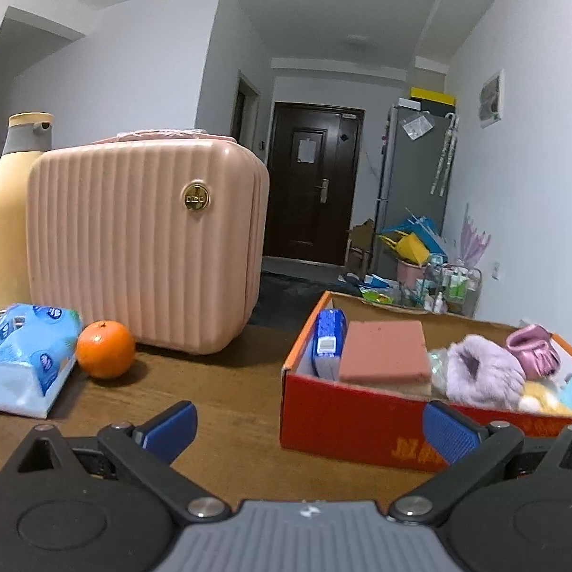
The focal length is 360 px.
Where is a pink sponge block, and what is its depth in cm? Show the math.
Location: (383, 353)
Opposite edges: (342, 351), (427, 359)
Apparent span = sqrt((427 - 342)^2 + (359 - 351)^2) = 85 px
Physical span: about 7.0 cm
Depth = focal length * physical span / apparent span = 360 * 7.0 / 85 = 29.6 cm
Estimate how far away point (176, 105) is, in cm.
215.6
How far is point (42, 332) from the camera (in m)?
0.265
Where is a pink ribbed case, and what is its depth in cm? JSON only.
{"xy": [147, 246], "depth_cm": 33.0}
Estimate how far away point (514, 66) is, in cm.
131.9
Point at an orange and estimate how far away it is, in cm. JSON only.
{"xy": [106, 348], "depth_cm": 29.6}
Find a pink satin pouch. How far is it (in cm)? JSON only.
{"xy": [533, 348], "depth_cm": 30.9}
